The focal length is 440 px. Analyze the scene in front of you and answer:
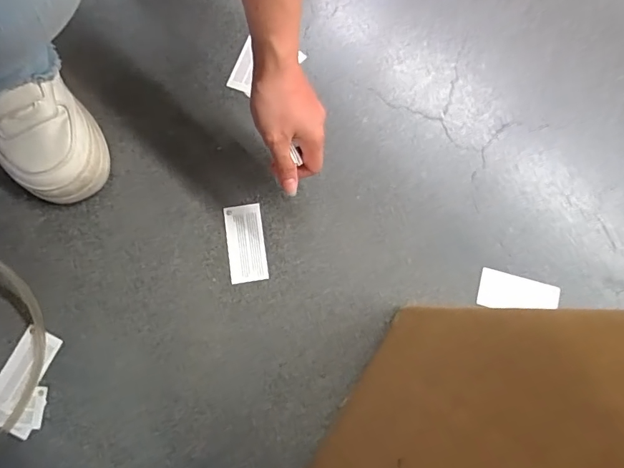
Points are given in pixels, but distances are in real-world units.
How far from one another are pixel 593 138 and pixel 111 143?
0.553 meters

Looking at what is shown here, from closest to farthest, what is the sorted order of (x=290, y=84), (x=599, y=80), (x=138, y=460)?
(x=290, y=84) < (x=138, y=460) < (x=599, y=80)

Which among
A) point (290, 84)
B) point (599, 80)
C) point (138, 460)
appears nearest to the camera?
point (290, 84)

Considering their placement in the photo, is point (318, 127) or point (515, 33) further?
point (515, 33)

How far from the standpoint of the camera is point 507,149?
1.634ft

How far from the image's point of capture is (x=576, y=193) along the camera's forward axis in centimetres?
48.8

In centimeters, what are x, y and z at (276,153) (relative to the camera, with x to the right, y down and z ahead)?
(-3.1, -7.2, 38.6)

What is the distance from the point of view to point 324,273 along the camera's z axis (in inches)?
18.78

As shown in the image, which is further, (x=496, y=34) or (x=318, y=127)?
(x=496, y=34)

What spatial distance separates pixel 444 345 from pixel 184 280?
309 mm

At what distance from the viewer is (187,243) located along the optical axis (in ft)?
1.586

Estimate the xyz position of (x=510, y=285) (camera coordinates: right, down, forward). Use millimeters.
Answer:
(225, 58, 496)

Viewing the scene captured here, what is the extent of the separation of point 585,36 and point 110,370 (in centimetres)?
66.8

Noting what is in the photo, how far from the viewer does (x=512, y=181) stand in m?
0.494

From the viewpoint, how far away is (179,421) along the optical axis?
1.487 feet

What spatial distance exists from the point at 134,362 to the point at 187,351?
0.054m

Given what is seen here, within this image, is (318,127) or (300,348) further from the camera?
(300,348)

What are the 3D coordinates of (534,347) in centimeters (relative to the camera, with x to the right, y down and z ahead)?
(7.9, 4.0, 15.6)

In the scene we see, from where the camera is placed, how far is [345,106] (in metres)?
0.511

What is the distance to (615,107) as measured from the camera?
0.506m

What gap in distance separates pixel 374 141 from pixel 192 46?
24.9 centimetres

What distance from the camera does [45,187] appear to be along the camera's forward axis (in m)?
0.444

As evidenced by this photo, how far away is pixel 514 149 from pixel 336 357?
1.011 ft
